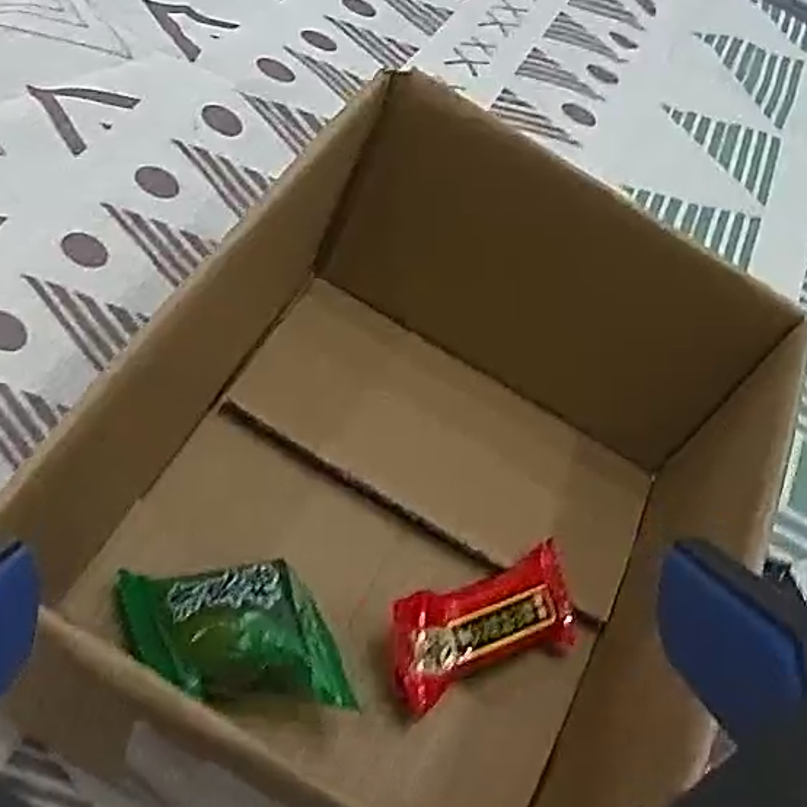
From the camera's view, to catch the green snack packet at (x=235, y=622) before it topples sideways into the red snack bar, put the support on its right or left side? right
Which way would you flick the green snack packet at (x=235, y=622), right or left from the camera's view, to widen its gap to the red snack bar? left
